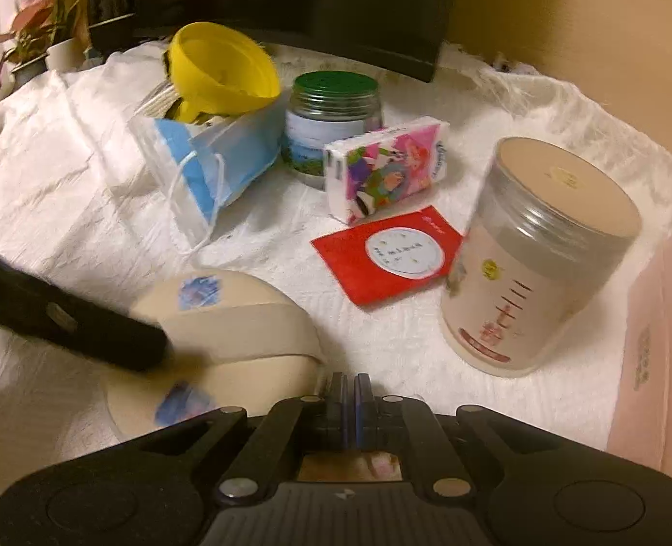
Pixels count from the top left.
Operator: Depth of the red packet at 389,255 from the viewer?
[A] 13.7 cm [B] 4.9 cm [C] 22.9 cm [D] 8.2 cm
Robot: C
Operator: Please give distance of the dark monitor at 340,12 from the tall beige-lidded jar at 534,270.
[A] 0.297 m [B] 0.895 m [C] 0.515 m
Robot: A
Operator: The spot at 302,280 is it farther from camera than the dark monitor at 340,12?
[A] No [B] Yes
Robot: A
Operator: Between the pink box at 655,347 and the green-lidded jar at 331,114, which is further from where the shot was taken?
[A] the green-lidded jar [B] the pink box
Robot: A
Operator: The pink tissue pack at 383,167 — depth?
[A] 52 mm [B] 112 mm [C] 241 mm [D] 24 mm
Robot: C
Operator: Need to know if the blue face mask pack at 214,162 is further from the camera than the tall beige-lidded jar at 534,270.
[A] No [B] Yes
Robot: B
